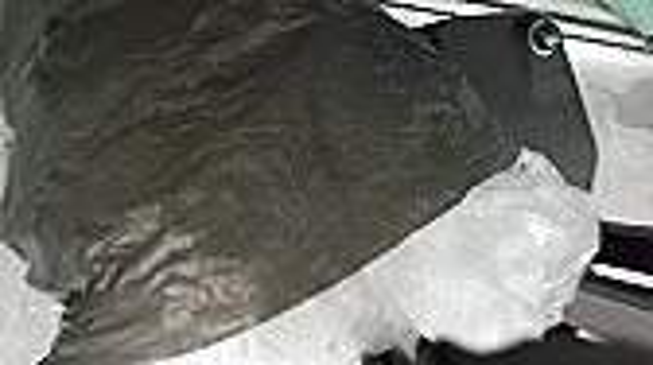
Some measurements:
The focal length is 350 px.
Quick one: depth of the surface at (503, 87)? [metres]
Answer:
The surface at (503, 87) sits about 0.527 metres away.
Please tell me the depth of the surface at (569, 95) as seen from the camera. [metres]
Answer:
The depth is 0.558 metres.
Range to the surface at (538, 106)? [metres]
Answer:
Roughly 0.541 metres from the viewpoint.
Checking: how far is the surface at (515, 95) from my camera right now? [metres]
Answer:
Estimated at 0.530 metres.
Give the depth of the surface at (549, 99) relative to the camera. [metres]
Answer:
The camera is 0.548 metres from the surface at (549, 99).
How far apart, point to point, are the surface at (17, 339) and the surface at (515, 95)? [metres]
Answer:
approx 0.924 metres
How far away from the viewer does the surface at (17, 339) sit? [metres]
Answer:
Looks like 0.617 metres.
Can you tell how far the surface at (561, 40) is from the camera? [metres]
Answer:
The surface at (561, 40) sits about 0.542 metres away.
